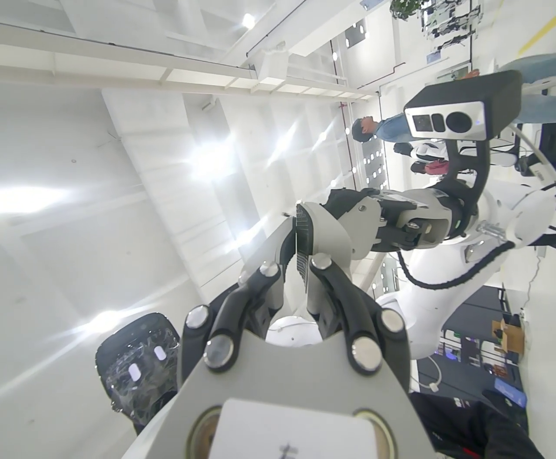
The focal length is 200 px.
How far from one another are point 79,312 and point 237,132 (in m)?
4.411

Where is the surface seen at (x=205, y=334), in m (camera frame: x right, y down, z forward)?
(-0.031, 0.041, 0.067)

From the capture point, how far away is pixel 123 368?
0.430m

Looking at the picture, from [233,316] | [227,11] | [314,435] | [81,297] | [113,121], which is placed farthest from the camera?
[227,11]

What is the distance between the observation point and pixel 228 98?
4601 mm

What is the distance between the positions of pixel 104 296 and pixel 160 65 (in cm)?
408.2

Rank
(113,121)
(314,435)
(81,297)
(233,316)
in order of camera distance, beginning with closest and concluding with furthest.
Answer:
(314,435)
(233,316)
(81,297)
(113,121)

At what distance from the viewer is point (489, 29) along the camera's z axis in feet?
12.277

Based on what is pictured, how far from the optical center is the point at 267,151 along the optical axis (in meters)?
5.205

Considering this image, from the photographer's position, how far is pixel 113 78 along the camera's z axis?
10.849 ft

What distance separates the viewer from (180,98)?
409.2cm

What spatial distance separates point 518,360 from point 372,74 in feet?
24.823

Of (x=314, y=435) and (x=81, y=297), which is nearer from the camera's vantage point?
(x=314, y=435)

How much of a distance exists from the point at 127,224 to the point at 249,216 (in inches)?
94.88

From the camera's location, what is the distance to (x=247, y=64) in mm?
4692

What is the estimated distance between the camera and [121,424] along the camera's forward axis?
9.838ft

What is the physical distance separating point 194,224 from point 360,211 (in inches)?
186.36

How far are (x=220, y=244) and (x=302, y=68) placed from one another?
203.58 inches

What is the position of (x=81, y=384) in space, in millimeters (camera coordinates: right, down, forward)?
(-3113, 2471, 2788)

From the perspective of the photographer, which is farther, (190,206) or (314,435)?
(190,206)

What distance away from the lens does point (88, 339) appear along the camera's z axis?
2.991 m

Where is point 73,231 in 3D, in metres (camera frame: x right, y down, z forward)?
(-3.558, 0.263, 3.115)
